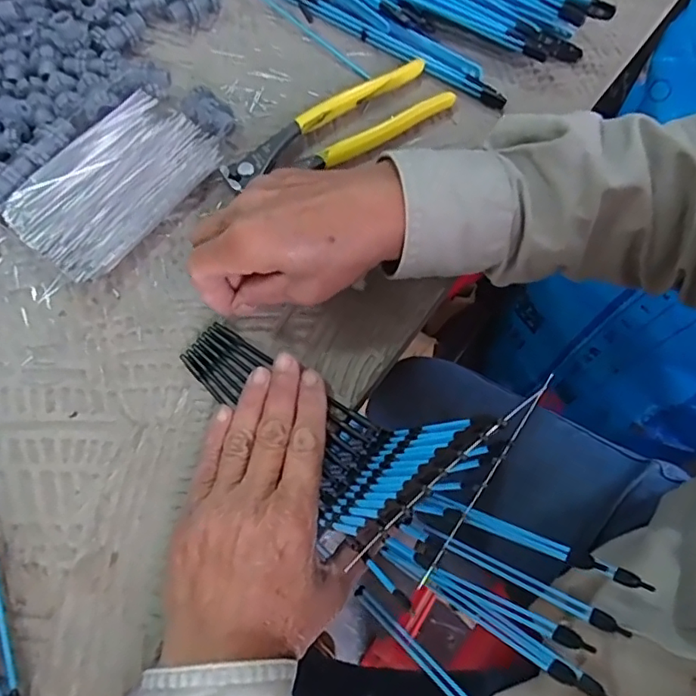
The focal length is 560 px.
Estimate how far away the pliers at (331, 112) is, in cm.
38.0
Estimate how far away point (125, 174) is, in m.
0.36
